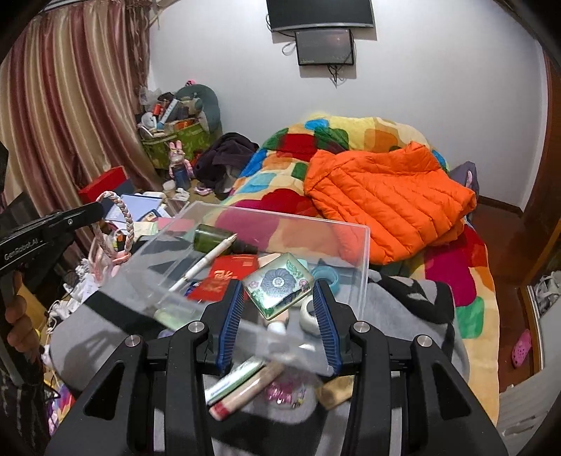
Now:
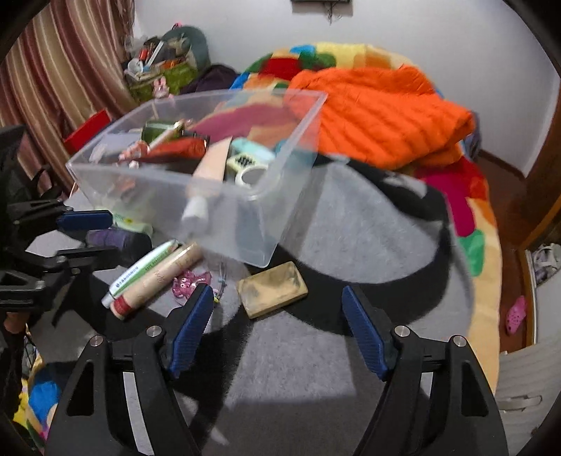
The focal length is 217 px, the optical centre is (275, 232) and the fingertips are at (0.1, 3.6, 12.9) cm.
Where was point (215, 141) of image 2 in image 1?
[263, 252]
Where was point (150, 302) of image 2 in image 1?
[244, 406]
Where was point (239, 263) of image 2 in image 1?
[312, 373]
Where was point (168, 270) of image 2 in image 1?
[259, 385]
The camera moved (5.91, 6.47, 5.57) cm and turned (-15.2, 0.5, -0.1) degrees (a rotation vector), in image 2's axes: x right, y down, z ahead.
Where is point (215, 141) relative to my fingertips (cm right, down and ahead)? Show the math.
In image 1: (263, 252)
Lens distortion: too large to triangulate
Depth by eye ≈ 25.9 cm
Right of the camera ≈ -7.9 cm
Down from the camera ≈ -12.0 cm
Offset = (right, down, depth) - fingertips = (-7.9, -12.0, 25.9) - (0.1, 3.6, 12.9) = (-8.0, -15.6, 13.0) cm
Is that point where the fingertips would close? no
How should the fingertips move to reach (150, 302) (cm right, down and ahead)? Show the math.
In image 1: (244, 406)
Lens distortion: too large to triangulate
Depth by eye ≈ 13.3 cm
Right of the camera ≈ -9.1 cm
Down from the camera ≈ 5.0 cm
Offset = (right, down, depth) - fingertips = (-9.1, 5.0, 13.3) - (0.1, 3.6, 12.9) = (-9.2, 1.4, 0.4) cm
Is that point where the fingertips would close? no
